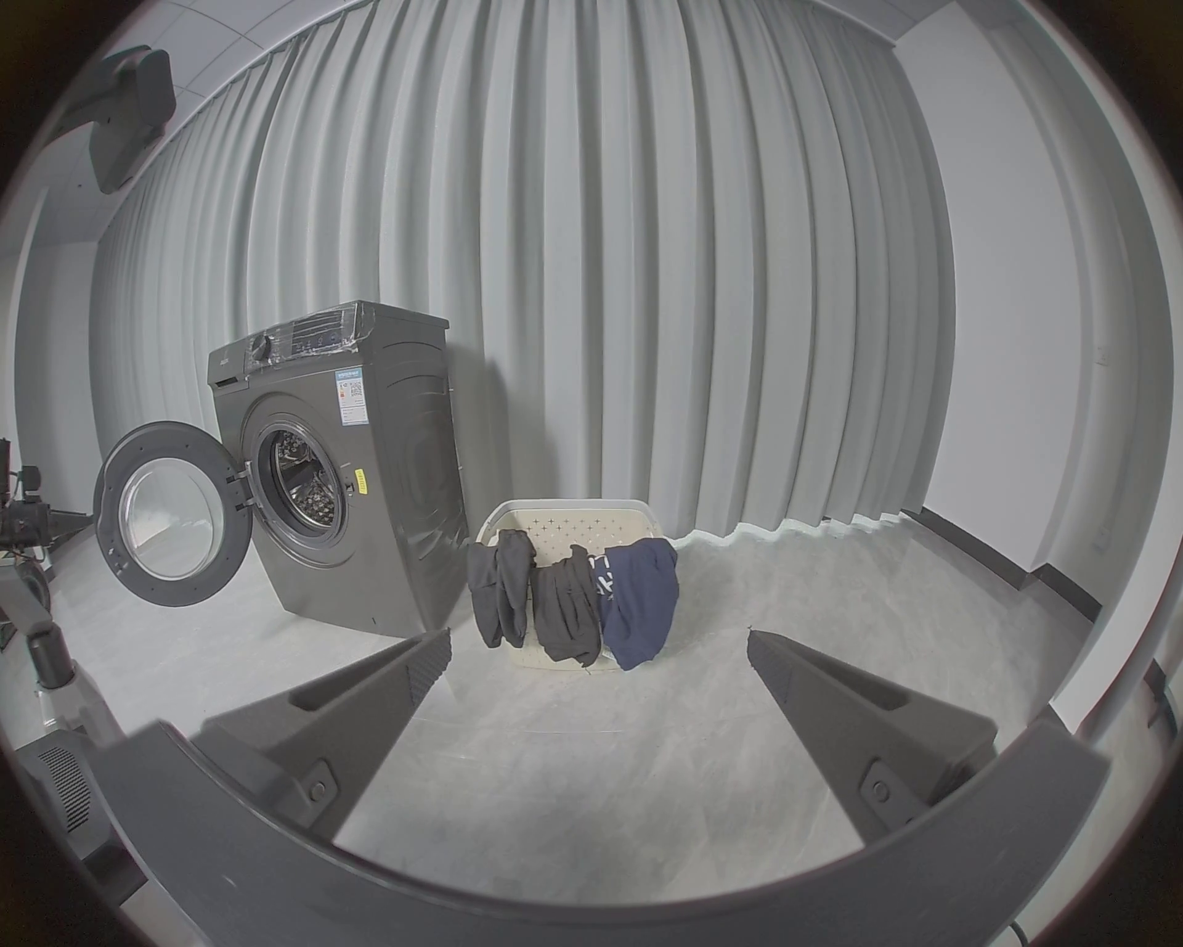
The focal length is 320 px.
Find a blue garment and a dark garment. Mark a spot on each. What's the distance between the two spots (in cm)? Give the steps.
Blue garment: at (638, 603), depth ≈ 56.6 cm
Dark garment: at (499, 570), depth ≈ 55.4 cm
Offset in the image plane ≈ 26.2 cm
Depth offset = 56.6 - 55.4 = 1.2 cm
Straight-line distance = sqrt(offset in the image plane^2 + depth offset^2) = sqrt(26.2^2 + 1.2^2) = 26.2 cm
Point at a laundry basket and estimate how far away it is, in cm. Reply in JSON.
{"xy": [556, 524], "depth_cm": 83.6}
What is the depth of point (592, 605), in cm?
56.9
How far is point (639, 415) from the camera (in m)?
1.09
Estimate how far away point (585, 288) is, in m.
0.94
